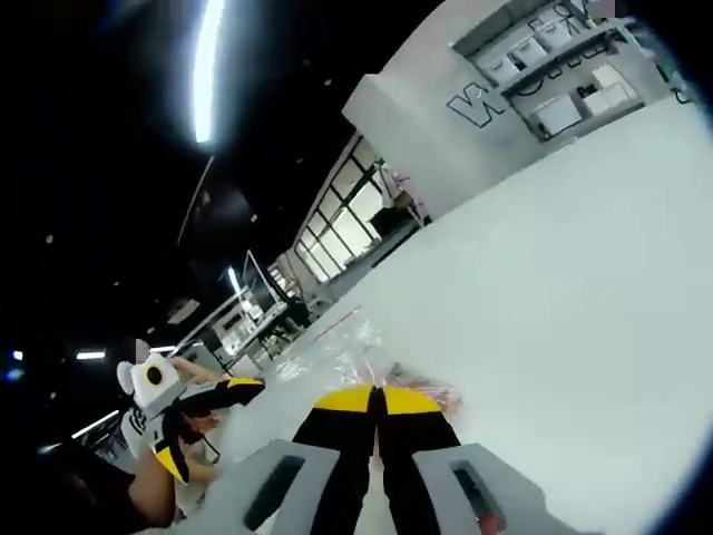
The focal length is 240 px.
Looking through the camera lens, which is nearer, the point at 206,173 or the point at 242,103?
the point at 206,173

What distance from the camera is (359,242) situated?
4845 millimetres

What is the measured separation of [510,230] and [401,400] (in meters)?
0.338

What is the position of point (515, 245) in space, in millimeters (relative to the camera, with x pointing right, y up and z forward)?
(191, 42, 268)

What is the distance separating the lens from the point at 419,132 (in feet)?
7.304

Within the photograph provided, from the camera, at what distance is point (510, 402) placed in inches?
3.95

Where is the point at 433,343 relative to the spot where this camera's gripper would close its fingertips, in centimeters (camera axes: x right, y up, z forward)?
(5.0, -1.0, 9.0)

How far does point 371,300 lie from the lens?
0.571 m

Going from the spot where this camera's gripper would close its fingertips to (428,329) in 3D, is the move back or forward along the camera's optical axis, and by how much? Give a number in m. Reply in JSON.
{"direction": "forward", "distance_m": 0.126}

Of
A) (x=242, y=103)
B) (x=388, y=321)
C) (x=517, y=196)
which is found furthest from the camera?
(x=242, y=103)

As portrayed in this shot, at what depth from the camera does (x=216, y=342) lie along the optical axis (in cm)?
302.3

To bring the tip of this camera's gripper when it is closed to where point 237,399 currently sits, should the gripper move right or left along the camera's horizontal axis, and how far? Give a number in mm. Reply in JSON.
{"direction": "left", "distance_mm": 178}

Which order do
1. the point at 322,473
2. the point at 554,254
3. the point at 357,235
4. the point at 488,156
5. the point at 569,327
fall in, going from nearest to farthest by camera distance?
the point at 322,473, the point at 569,327, the point at 554,254, the point at 488,156, the point at 357,235

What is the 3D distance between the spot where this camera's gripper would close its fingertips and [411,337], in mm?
141

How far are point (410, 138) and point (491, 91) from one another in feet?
3.681

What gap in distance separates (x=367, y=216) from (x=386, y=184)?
5.737 feet

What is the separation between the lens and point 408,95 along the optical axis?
82.29 inches

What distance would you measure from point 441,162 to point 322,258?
4093 millimetres

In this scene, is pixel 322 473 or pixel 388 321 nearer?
pixel 322 473

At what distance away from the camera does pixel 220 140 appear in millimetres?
1858

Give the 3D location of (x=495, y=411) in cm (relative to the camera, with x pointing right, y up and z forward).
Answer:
(7.0, -7.6, 10.3)

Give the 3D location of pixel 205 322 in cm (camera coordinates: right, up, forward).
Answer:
(-417.0, -114.4, 478.6)

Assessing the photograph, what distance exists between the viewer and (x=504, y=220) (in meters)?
0.393

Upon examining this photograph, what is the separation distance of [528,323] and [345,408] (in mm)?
140

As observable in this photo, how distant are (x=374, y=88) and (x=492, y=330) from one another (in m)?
3.014

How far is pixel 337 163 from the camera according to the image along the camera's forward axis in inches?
154.06
